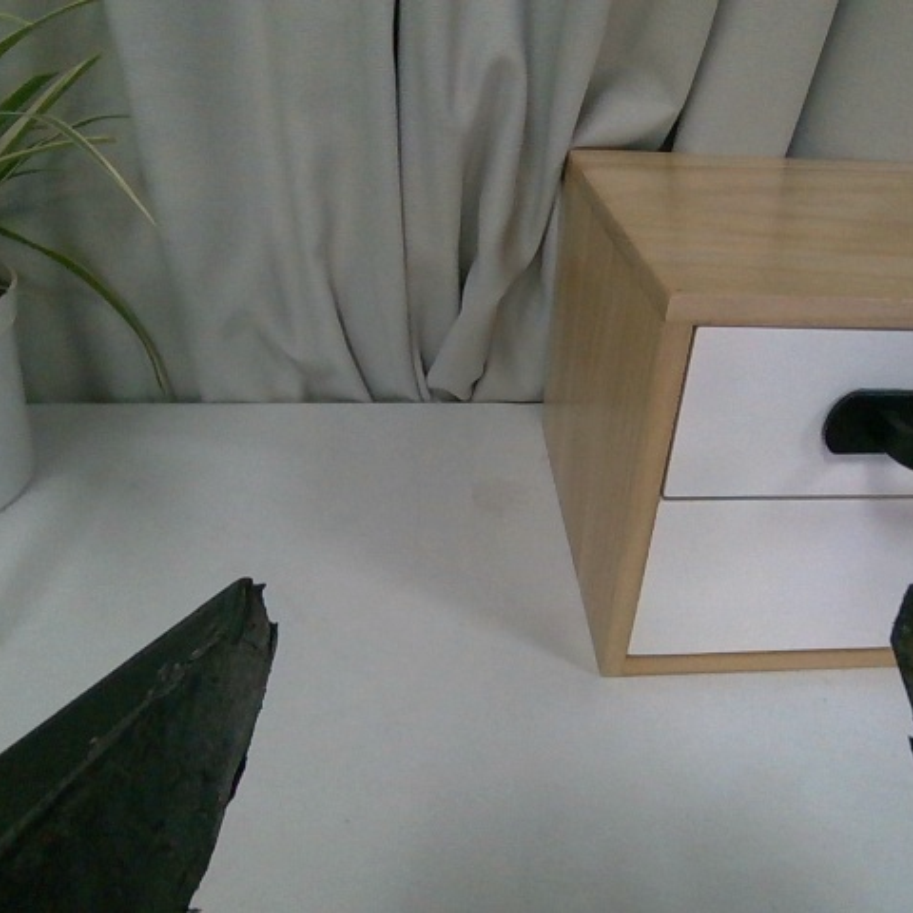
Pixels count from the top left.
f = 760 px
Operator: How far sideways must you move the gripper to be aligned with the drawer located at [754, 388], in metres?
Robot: 0.088 metres right.
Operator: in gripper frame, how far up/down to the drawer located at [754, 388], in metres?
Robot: Go 0.051 metres down.
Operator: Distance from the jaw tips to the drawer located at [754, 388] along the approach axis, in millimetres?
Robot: About 191 millimetres along the axis.
